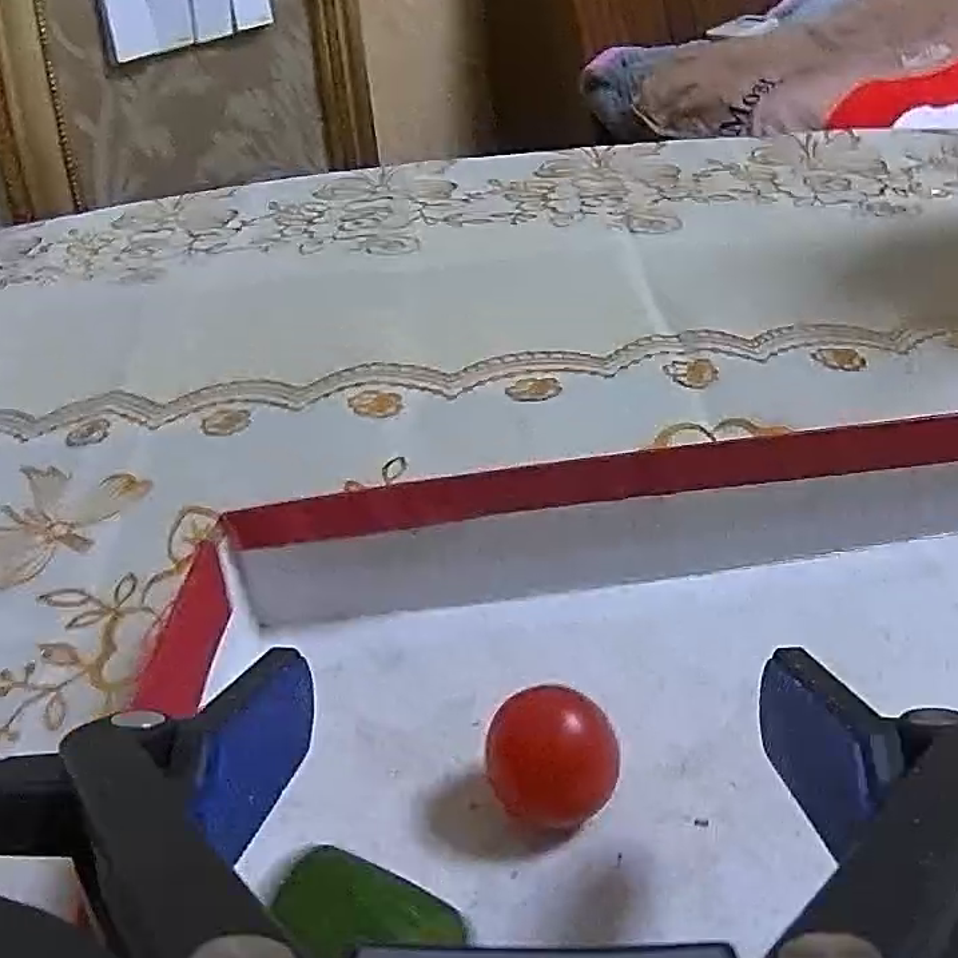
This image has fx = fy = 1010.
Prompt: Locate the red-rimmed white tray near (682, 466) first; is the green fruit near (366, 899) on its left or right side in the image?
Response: left

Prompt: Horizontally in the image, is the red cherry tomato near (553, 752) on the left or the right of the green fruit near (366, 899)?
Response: right

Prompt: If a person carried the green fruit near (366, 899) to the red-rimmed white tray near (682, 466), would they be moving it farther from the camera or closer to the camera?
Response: farther

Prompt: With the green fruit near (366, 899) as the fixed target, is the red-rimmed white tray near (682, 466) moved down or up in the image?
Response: down

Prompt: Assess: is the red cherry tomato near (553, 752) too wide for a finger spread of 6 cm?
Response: no

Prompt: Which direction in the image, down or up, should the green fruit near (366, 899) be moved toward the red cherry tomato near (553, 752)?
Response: up

